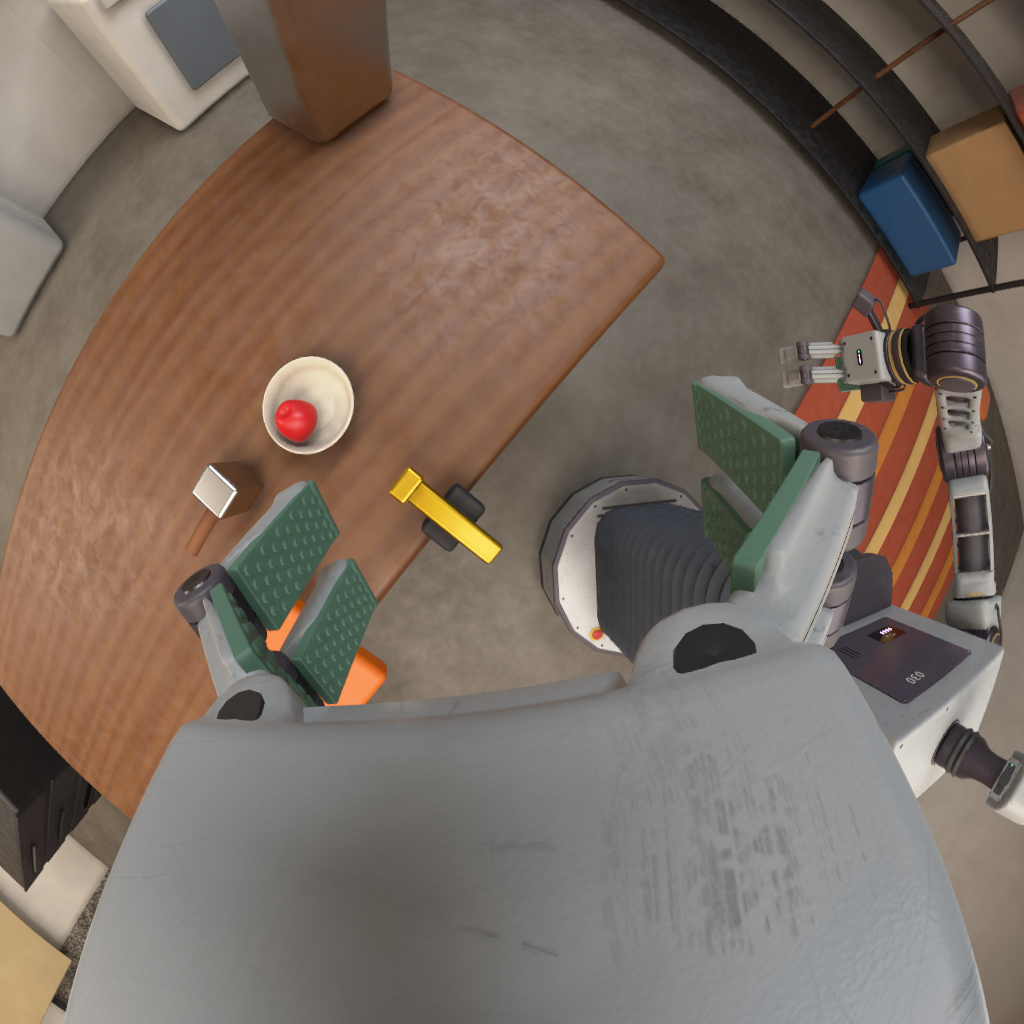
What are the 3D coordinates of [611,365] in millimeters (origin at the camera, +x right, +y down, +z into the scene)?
(359, -529, 1506)

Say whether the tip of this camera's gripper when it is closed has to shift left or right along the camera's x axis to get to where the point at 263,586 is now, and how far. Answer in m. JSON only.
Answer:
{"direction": "left", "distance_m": 0.061}

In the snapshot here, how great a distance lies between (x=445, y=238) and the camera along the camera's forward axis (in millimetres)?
644

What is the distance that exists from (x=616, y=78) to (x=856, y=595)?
7.634ft

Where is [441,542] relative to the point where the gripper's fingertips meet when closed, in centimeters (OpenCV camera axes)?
(-10.6, 4.7, 52.2)

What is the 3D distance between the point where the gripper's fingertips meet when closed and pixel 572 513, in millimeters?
1221

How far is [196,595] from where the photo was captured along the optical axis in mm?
78

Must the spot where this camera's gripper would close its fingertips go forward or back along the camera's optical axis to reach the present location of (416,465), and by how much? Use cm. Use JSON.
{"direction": "forward", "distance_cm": 56.0}

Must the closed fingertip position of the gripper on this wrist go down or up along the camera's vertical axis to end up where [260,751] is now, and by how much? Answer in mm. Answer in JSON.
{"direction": "down", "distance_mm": 27}

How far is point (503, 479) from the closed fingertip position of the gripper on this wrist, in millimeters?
1375

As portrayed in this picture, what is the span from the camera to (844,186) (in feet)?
4.80

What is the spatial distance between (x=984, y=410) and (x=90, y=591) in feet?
13.58

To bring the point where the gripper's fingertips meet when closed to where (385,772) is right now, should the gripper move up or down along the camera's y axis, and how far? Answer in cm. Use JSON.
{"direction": "down", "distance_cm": 2.5}

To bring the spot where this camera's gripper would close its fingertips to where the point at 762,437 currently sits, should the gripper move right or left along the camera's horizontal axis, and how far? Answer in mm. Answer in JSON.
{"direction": "right", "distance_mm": 48}

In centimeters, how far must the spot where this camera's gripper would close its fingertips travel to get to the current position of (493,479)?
137.1

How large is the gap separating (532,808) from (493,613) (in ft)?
5.15

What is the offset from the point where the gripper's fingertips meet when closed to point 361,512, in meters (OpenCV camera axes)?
(-0.244, 0.003, 0.556)

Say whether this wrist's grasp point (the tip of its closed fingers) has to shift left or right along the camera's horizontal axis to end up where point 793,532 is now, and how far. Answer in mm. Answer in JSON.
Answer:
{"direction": "right", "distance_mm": 36}

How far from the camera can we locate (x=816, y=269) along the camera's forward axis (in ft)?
5.24

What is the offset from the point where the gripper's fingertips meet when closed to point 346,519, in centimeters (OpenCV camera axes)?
(-26.9, 1.4, 55.3)
